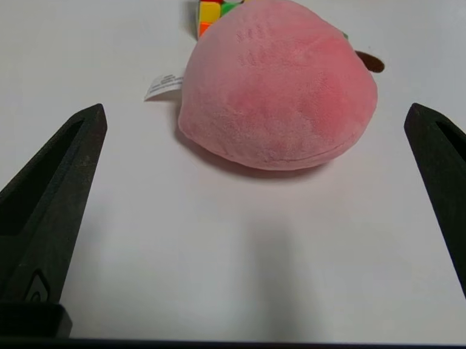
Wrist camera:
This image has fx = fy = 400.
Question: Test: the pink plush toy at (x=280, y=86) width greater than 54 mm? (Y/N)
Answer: Y

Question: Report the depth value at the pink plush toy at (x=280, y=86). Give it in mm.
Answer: 208 mm

